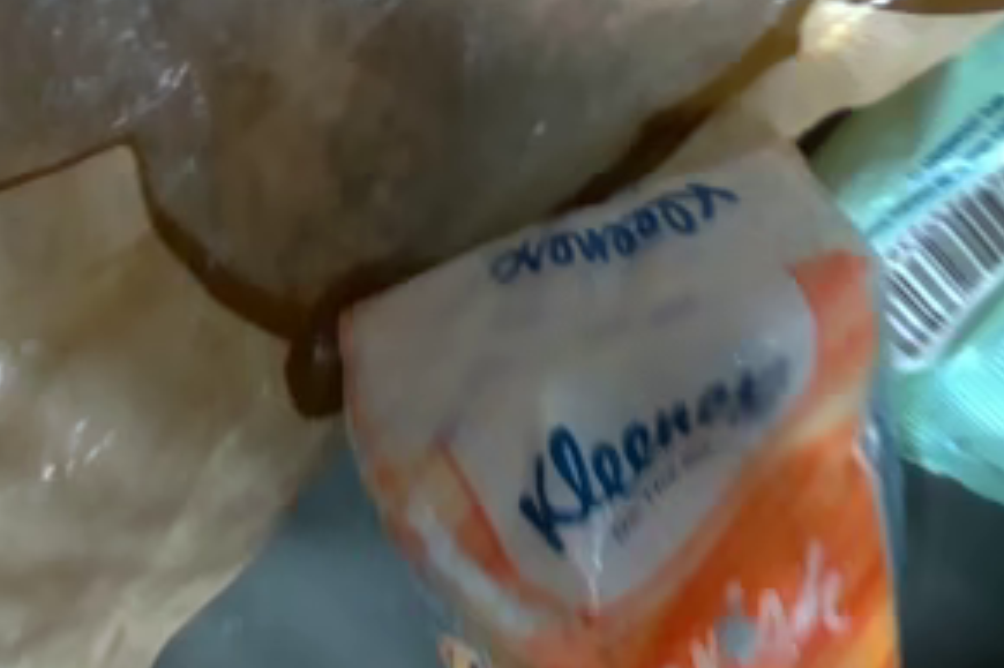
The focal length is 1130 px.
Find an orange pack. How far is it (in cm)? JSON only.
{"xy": [614, 437], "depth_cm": 10.1}
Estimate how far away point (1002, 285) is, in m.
0.13
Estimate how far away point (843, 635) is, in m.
0.12
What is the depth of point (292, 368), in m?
0.11
